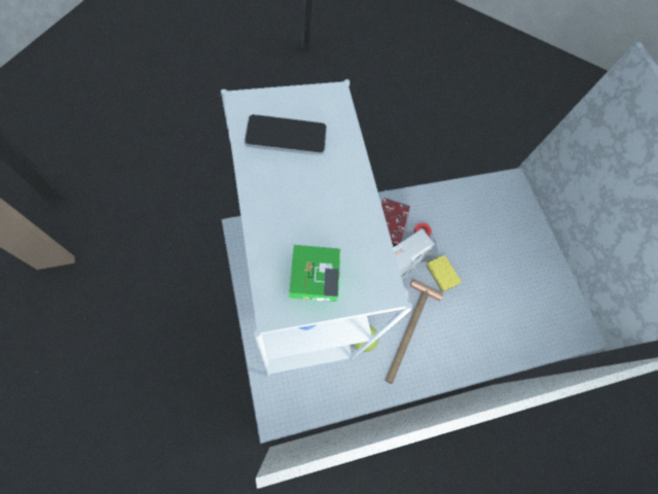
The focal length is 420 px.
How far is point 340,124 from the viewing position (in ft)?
2.75

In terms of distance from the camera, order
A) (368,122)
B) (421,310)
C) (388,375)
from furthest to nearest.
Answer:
(368,122)
(421,310)
(388,375)

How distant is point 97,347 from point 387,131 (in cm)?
215.6

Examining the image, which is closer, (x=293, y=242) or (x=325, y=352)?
(x=293, y=242)

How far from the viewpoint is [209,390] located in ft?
6.83

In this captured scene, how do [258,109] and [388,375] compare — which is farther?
[388,375]

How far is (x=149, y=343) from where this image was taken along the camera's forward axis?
7.014 feet

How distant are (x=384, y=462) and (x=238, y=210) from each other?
1.57 m

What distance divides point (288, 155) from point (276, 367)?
71.2cm

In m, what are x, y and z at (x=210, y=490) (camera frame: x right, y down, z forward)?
(-0.549, 1.123, 1.919)

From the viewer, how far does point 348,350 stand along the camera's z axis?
1296mm

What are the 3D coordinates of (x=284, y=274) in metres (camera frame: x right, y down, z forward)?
(-0.076, 0.046, 0.706)

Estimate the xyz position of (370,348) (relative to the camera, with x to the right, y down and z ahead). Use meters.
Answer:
(0.126, 0.306, 1.256)

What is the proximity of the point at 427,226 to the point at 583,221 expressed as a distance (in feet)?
1.69

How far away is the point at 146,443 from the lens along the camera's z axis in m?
1.97

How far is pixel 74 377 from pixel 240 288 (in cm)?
129.0

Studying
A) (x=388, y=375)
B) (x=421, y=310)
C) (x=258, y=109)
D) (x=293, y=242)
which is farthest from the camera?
(x=421, y=310)

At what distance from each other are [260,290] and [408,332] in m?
0.76

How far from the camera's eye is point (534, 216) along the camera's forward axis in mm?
1569

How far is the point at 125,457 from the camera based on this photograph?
193.4 centimetres

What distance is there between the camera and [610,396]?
2280 mm

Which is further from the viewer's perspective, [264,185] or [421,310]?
[421,310]

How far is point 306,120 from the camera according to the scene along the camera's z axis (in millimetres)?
824
